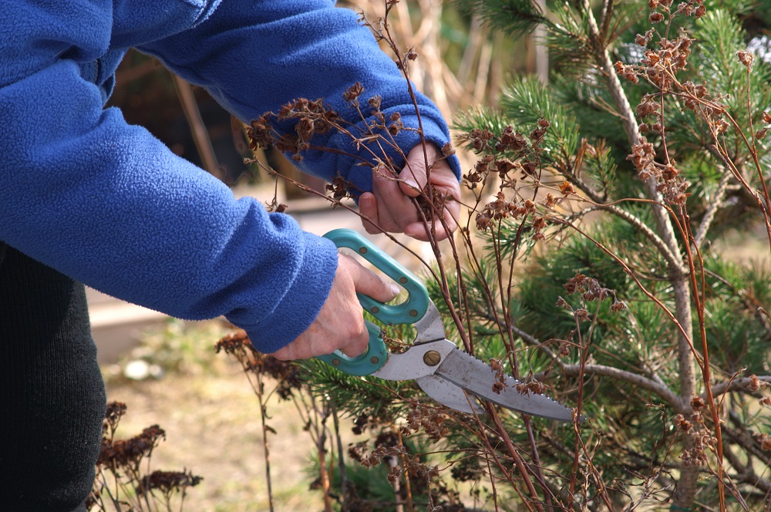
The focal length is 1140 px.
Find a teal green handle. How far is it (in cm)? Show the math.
Location: (377, 308)
Opposite edges: (372, 372), (382, 250)
Size in pixels = sqrt((382 - 372)**2 + (372 - 250)**2) = 122 px
Physical size ~ 9.0 cm
Distance = focal length * physical size / size in pixels = 1140 * 9.0 / 122 = 84.1 cm
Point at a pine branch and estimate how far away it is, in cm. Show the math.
Location: (632, 379)
Opposite edges: (563, 364), (691, 410)
Size in pixels = sqrt((691 - 563)**2 + (410 - 364)**2) = 136 px
Physical size ~ 11.7 cm
Distance = focal length * physical size / size in pixels = 1140 * 11.7 / 136 = 98.1 cm
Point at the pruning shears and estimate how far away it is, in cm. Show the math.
Location: (429, 349)
Opposite edges: (325, 236), (568, 421)
Size in pixels = sqrt((568 - 325)**2 + (421 - 236)**2) = 305 px
Physical size ~ 22.6 cm
Distance = focal length * physical size / size in pixels = 1140 * 22.6 / 305 = 84.5 cm
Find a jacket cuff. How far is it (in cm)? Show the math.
Location: (405, 145)
Opposite edges: (345, 177), (444, 129)
Size in pixels = sqrt((444 - 345)**2 + (177 - 129)**2) = 110 px
Physical size ~ 8.6 cm
Distance = focal length * physical size / size in pixels = 1140 * 8.6 / 110 = 89.1 cm
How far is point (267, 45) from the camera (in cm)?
93.2
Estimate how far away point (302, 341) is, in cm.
78.3
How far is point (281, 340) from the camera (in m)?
0.772
